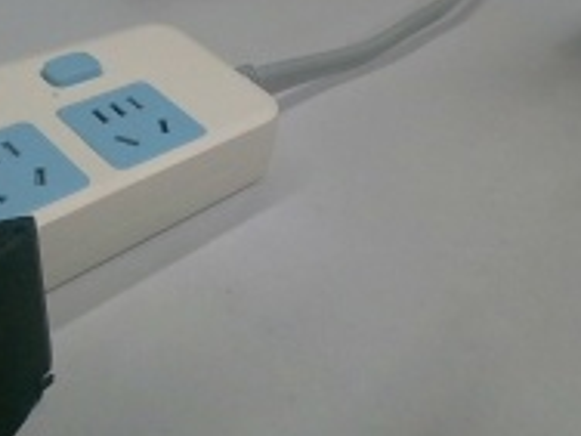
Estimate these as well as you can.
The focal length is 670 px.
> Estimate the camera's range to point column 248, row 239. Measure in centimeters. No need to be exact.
22 centimeters from the camera.
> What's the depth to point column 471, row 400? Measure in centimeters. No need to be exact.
Depth: 19 centimeters.
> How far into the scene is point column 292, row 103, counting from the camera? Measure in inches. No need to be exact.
11 inches from the camera.
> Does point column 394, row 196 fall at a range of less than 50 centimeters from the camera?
Yes
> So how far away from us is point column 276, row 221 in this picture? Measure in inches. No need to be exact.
9 inches, roughly.
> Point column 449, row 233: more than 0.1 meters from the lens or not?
Yes
